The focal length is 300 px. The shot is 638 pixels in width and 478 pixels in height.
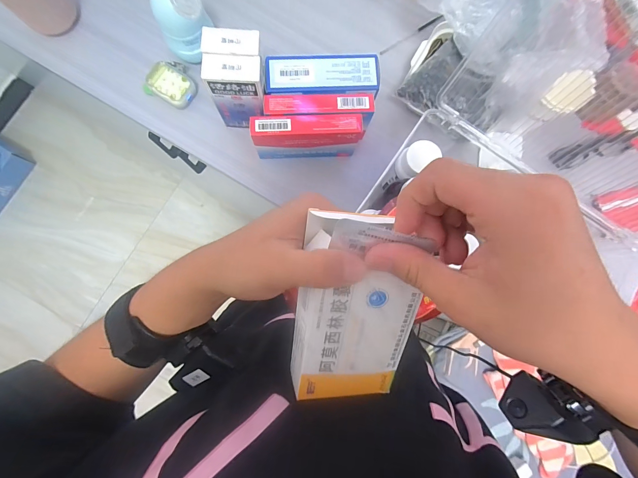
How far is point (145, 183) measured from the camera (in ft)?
4.320

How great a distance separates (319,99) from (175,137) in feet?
0.759

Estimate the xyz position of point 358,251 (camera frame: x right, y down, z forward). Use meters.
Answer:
(0.023, 0.008, 0.177)

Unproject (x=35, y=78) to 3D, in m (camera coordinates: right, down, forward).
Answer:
(-1.236, -0.698, 1.313)

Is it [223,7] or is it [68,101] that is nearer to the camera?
[223,7]

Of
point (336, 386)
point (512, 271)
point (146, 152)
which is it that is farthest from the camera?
point (146, 152)

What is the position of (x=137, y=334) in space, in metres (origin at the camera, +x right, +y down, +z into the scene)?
(-0.125, 0.066, 0.208)

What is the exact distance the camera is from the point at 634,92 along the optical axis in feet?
1.390

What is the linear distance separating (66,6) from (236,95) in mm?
321

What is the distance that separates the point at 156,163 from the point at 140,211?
0.222 metres

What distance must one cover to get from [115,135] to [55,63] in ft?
3.260

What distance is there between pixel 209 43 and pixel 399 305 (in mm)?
355

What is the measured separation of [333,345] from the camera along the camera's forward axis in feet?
0.656

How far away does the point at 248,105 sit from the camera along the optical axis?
397 mm

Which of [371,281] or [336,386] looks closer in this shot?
[371,281]

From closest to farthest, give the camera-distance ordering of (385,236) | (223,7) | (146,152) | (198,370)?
(385,236) < (198,370) < (223,7) < (146,152)

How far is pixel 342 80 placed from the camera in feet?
1.278

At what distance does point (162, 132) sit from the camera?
1.505ft

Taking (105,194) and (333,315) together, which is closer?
(333,315)

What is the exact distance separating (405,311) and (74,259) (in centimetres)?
157.9

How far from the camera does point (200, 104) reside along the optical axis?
463 millimetres

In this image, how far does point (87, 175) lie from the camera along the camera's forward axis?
1.336 m

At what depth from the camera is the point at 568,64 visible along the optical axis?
292mm
